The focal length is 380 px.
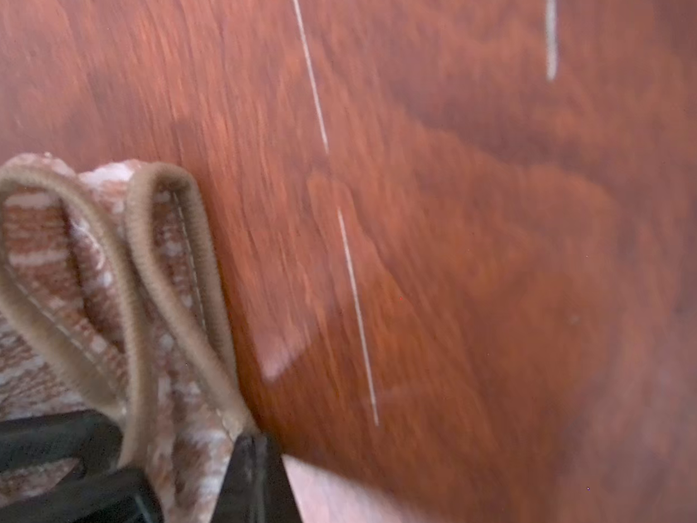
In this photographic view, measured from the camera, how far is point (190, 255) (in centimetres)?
9.0

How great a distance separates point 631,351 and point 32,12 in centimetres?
16.8

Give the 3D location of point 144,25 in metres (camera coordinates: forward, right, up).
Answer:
(0.086, -0.053, 0.057)

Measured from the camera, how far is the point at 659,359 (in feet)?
0.25

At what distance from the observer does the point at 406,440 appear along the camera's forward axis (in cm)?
9.3

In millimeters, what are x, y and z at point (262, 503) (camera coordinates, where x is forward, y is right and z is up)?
(72, -17, -44)

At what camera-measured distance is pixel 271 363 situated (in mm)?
99

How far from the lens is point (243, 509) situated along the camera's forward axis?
0.07 metres

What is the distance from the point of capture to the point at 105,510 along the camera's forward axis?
0.247ft

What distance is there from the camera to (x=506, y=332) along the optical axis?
8.2 cm

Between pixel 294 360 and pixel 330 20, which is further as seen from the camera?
pixel 294 360

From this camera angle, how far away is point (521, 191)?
76 mm

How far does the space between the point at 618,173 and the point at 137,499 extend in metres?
0.11

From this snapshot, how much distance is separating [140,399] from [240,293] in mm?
34

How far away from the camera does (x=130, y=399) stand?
83 millimetres

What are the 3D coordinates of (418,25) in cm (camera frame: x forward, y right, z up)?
(7.3, 1.2, 4.1)

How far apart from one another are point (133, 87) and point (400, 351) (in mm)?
94

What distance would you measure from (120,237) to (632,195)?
0.316ft

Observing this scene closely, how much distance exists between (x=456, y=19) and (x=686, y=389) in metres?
0.07

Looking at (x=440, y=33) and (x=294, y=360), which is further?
(x=294, y=360)
